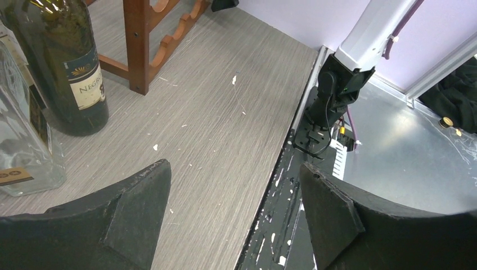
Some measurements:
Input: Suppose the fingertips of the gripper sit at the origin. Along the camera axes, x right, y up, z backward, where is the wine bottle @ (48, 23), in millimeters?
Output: (-174, 123, -74)
